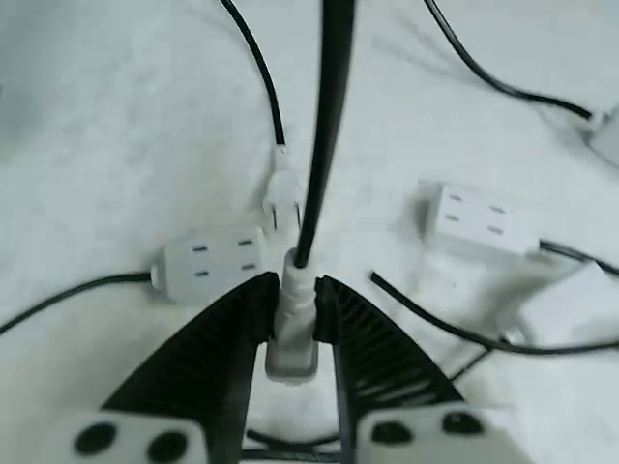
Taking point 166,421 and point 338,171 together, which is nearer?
point 166,421

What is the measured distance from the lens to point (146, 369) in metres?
0.09

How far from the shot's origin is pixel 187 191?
0.796ft

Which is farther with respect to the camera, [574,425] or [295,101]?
[295,101]

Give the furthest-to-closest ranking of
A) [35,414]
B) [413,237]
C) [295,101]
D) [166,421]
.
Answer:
[295,101]
[413,237]
[35,414]
[166,421]

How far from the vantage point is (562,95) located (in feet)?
0.96

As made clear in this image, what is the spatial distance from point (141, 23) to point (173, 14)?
0.86 inches

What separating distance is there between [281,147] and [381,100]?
7.6 cm

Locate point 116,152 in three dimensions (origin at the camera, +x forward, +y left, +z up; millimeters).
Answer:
(249, 115, 46)

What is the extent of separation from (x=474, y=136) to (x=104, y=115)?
22.4 cm

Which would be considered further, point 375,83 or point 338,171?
point 375,83

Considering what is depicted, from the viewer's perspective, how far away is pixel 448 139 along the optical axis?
27.1cm

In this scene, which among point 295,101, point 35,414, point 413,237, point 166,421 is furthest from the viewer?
point 295,101

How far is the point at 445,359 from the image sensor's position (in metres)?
0.22

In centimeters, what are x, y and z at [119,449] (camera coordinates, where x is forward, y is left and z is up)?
(6.9, 3.1, -3.4)

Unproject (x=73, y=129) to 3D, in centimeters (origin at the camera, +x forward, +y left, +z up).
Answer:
(25.3, 14.1, 6.0)

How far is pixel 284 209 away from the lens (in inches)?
9.53

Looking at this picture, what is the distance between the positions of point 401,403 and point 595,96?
0.978ft

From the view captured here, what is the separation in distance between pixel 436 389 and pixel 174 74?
25.3 cm

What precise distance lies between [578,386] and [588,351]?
0.02 m

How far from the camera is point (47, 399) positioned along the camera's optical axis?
0.20 m

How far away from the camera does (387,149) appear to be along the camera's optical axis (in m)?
0.26

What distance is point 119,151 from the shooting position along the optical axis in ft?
0.82
